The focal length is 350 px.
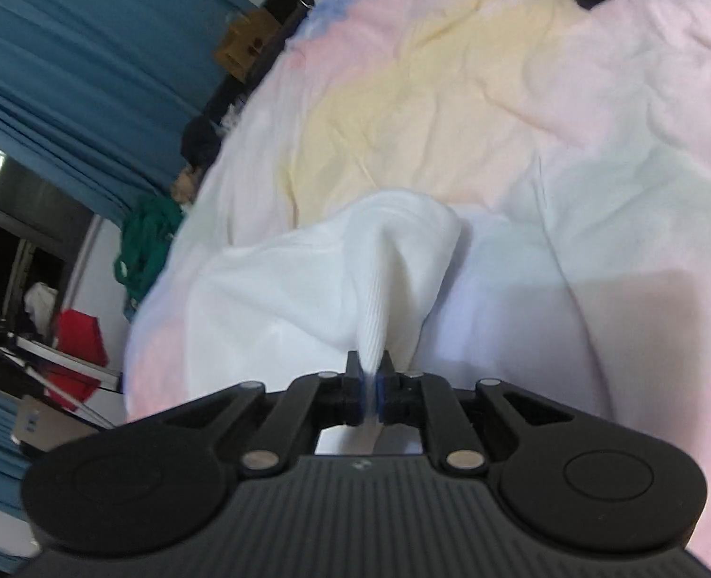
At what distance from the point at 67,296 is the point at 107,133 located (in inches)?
31.82

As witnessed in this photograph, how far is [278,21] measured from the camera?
1.243m

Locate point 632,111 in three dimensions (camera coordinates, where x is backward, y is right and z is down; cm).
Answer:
(-13.7, 16.1, -10.2)

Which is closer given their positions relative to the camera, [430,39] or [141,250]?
[430,39]

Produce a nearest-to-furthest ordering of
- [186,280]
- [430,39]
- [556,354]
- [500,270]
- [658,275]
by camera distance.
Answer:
[658,275], [556,354], [500,270], [430,39], [186,280]

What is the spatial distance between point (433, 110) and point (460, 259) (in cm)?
13.8

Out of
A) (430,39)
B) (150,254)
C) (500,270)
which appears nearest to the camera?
(500,270)

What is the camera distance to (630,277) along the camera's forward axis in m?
0.122

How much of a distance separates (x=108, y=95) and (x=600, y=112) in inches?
70.57

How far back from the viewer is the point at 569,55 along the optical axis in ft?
0.571

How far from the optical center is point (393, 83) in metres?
0.302

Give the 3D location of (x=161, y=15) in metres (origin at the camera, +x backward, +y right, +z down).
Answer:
(-1.133, -0.975, -1.331)

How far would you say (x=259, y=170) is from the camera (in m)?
0.419

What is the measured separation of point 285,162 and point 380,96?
0.445 feet

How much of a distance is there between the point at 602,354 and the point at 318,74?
0.466 metres

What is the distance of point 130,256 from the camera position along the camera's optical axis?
1.163m

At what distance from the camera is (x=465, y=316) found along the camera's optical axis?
0.603 feet

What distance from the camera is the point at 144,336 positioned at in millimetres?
434

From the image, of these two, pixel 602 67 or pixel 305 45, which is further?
pixel 305 45

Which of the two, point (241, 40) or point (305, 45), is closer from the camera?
point (305, 45)

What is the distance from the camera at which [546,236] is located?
16.3cm

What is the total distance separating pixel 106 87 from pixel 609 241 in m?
1.839

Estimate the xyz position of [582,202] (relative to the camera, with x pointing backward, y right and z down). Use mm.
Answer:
(-152, 118, -44)
